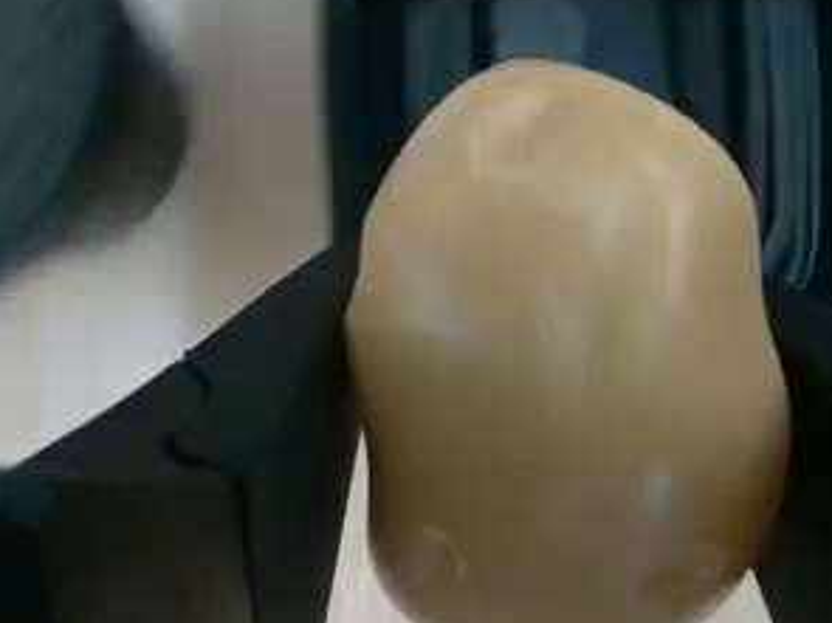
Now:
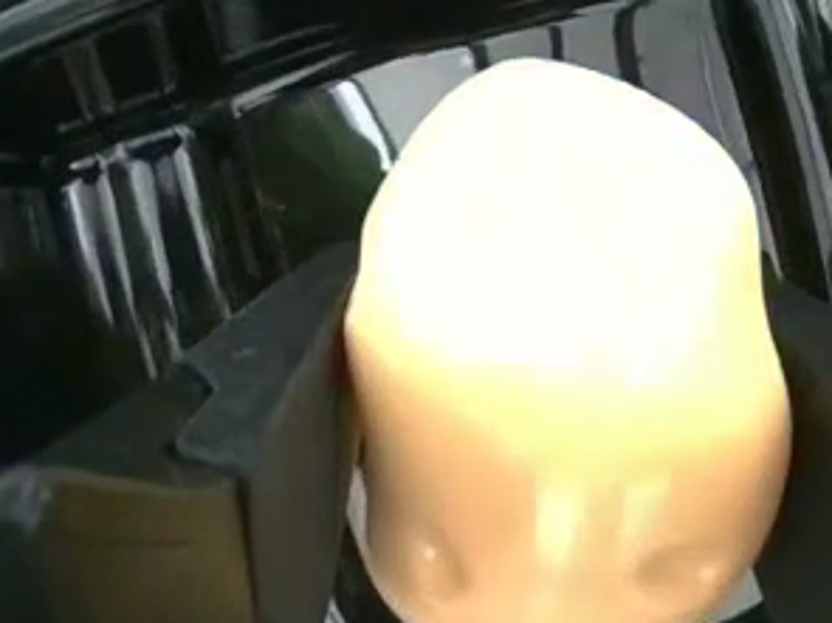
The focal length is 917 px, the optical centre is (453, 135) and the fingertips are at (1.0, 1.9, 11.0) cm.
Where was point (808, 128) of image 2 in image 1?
[755, 49]
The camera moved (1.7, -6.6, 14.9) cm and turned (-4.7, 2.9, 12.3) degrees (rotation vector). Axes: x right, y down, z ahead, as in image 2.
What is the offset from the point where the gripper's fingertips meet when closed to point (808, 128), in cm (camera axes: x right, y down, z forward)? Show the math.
In image 1: (755, 49)
Lens distortion: small
Corrected for the turn = (755, 49) rotated by (4.7, -2.9, -12.3) degrees = (675, -83)
Disparity in y = -83 - 128 = -211 px
Pixels from centre = -83 - 135 = -218 px
Depth = (focal length * move down - pixels from centre * move ahead) / disparity = (917 * (-6.6) - (-218) * 14.9) / (-211) = (-6052.2 - (-3248.2)) / (-211) = -2804 / (-211) = 13.3 cm
Right of the camera = (x - centre x) * depth / focal length = (808 - 453) * 13.3 / 917 = 5.1 cm
Down from the camera = (y - centre y) * depth / focal length = (128 - 135) * 13.3 / 917 = -0.1 cm
From the fingertips = (right, down, depth) - fingertips = (5.1, -0.1, 13.3) - (1.0, 1.9, 11.0) = (4.1, -2.0, 2.3) cm
Would the fingertips close on that exact spot? no
